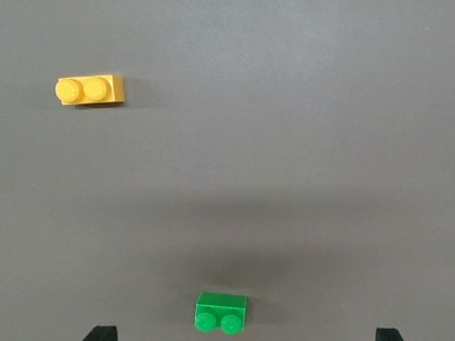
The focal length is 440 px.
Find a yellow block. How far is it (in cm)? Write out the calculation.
Position in the image: (96, 89)
Endpoints: (89, 76), (90, 103)
Size in pixels = sqrt((90 - 89)^2 + (103 - 76)^2) = 27 px
Actual size ≈ 3.1 cm
Depth = focal length * actual size / size in pixels = 440 * 3.1 / 27 = 50.5 cm
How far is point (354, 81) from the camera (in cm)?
54.5
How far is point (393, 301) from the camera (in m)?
0.594
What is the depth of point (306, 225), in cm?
57.4
